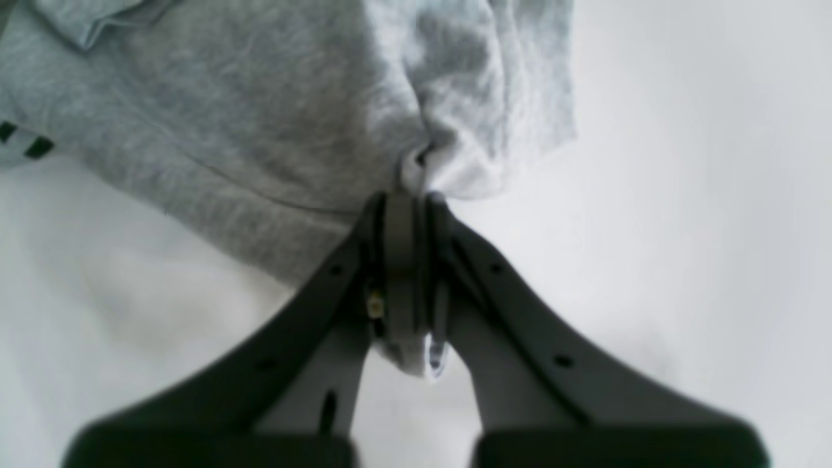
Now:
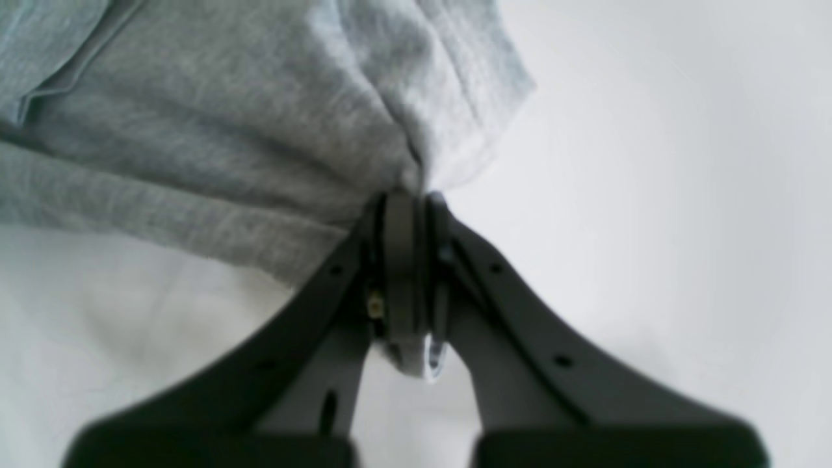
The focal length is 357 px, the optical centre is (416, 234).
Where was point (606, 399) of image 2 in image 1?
on the gripper
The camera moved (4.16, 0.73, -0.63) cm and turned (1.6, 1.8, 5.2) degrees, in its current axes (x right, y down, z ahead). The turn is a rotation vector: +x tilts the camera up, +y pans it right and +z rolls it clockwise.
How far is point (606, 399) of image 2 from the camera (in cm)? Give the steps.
In image 1: it moves with the camera, so can't triangulate
Depth by eye ~ 5.1 cm
